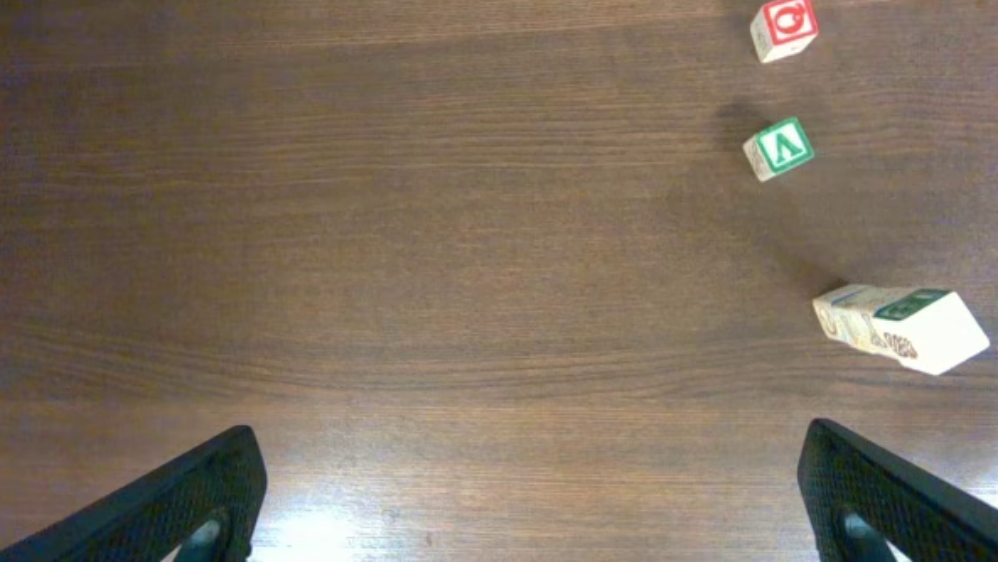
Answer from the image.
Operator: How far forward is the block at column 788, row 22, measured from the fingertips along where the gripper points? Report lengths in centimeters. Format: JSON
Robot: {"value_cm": 32.2}
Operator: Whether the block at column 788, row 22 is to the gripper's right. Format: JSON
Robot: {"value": true}
